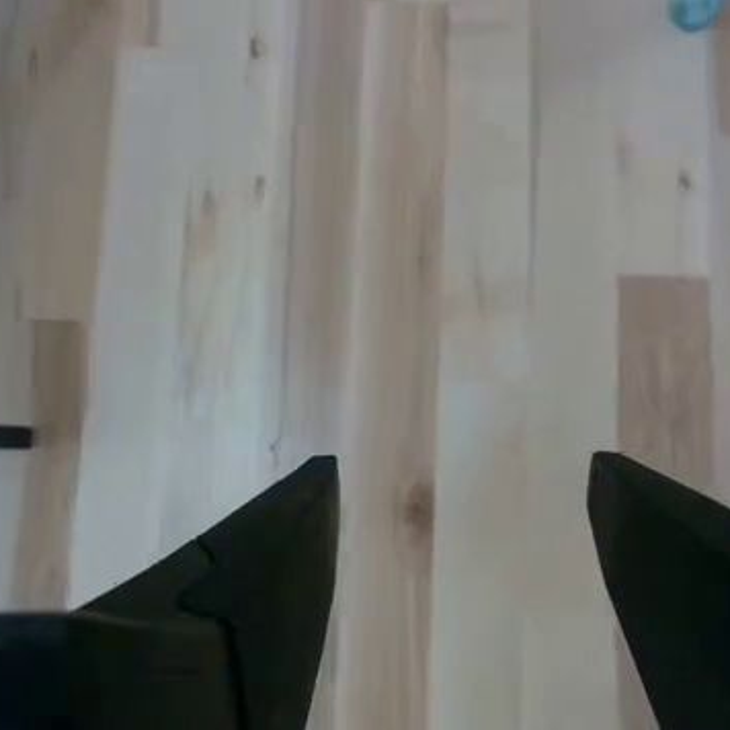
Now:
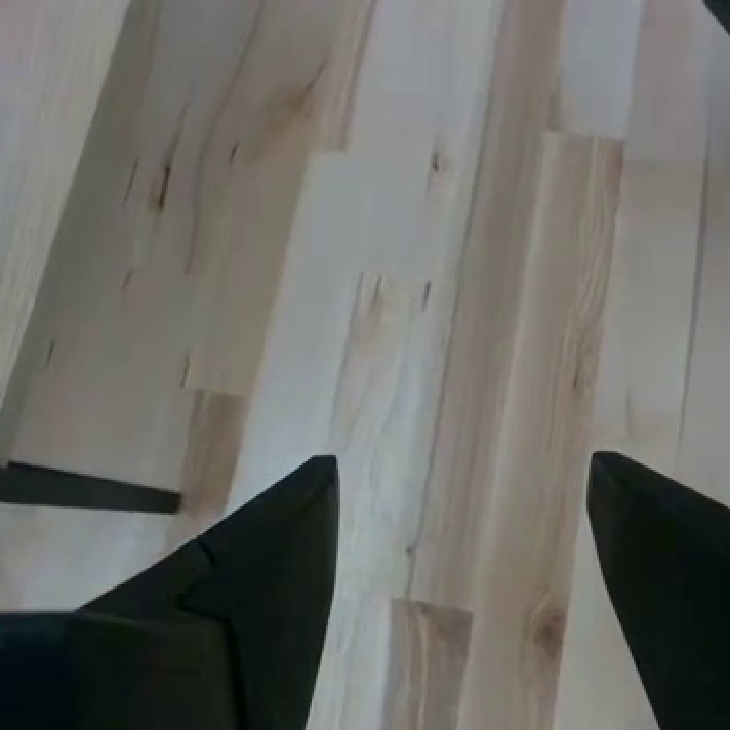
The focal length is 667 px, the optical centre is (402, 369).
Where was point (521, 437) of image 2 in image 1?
[372, 322]
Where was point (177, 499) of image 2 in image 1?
[29, 433]
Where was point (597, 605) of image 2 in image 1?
[463, 475]
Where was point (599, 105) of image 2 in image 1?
out of view
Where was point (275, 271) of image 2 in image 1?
[99, 185]
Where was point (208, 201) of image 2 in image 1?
[16, 119]
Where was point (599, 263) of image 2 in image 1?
[434, 134]
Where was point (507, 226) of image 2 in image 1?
[336, 107]
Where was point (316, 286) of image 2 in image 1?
[144, 194]
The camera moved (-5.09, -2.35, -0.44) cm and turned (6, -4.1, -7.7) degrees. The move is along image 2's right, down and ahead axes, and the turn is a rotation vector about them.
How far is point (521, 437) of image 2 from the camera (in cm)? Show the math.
In image 1: (372, 322)
Lens distortion: small
With the camera's turn undone = (372, 322) rotated by (-6, 4.1, 7.7) degrees = (422, 391)
Shift in x = 422 - 521 = -99 px
Pixels from centre = 422 - 402 = 20 px
Depth = (focal length × move right - pixels from centre × move ahead) / shift = (667 × (-5.09) - 20 × (-0.44)) / (-99) = (-3395.03 - (-8.8)) / (-99) = -3386.23 / (-99) = 34.2 cm
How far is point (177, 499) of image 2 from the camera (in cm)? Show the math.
In image 1: (29, 433)
Lens distortion: small
With the camera's turn undone = (29, 433) rotated by (-6, 4.1, 7.7) degrees = (76, 454)
Shift in x = 76 - 177 = -101 px
Pixels from centre = 76 - 402 = -326 px
Depth = (focal length × move right - pixels from centre × move ahead) / shift = (667 × (-5.09) - (-326) × (-0.44)) / (-101) = (-3395.03 - 143.44) / (-101) = -3538.47 / (-101) = 35.0 cm
